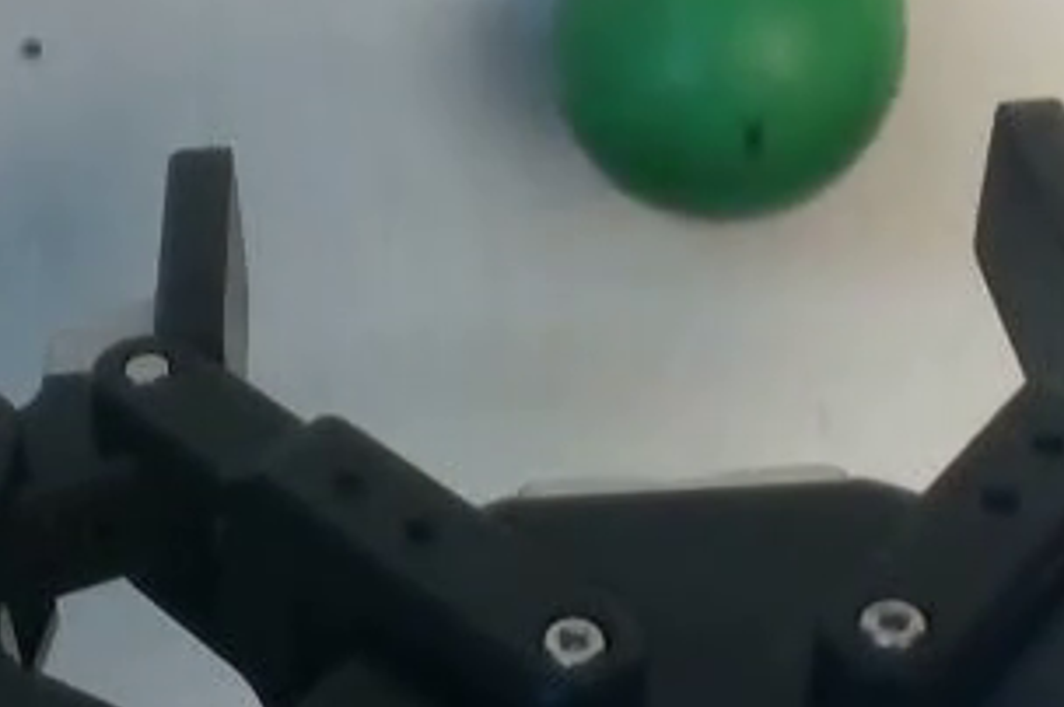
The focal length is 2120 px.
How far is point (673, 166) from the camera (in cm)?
25.5
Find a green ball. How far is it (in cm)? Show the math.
Location: (726, 22)
Opposite edges: (554, 33), (904, 33)
Apparent span = 904 - 554 = 350 px
Physical span ≈ 4.1 cm
Distance = focal length × physical span / apparent span = 2120 × 4.1 / 350 = 24.8 cm
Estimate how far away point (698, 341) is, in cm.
31.9
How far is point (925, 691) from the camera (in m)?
0.130
